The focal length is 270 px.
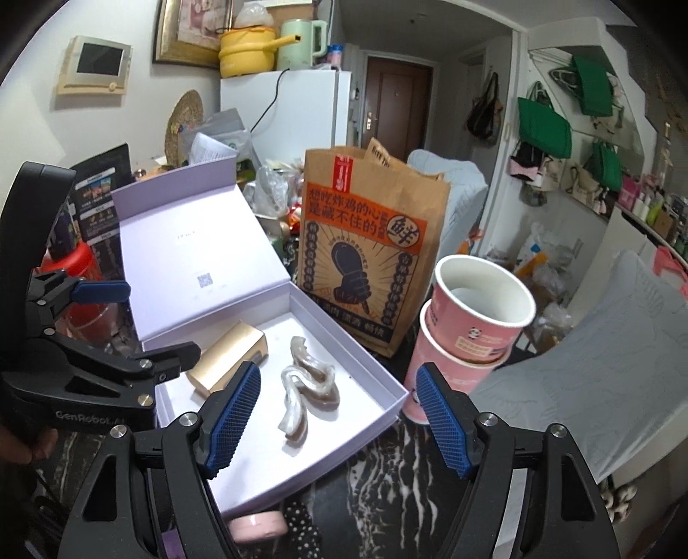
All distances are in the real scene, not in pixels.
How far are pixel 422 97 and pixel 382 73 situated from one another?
64.8 centimetres

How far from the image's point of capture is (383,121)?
306.6cm

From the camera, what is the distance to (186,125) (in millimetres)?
527

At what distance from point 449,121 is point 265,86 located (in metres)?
2.571

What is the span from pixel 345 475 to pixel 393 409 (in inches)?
3.35

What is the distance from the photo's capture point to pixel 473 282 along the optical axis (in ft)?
0.703

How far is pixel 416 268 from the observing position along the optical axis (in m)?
0.259

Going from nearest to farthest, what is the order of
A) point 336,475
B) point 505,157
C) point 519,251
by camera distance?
point 336,475 → point 505,157 → point 519,251

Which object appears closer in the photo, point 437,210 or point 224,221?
point 437,210

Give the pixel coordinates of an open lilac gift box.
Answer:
[387,409]

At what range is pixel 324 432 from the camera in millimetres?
252

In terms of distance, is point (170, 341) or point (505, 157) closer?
point (170, 341)

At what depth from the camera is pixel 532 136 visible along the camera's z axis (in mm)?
1062

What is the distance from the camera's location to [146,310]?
27.0 centimetres

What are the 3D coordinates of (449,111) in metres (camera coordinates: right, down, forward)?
(1.274, -2.103, 2.327)

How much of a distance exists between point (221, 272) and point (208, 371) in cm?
13.7

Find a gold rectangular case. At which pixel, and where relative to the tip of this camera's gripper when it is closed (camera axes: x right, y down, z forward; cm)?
(228, 361), offset (-12.3, 3.9, 13.8)

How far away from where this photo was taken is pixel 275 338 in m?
0.350

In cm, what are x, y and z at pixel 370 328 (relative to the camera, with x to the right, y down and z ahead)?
(4.0, 4.3, 32.8)
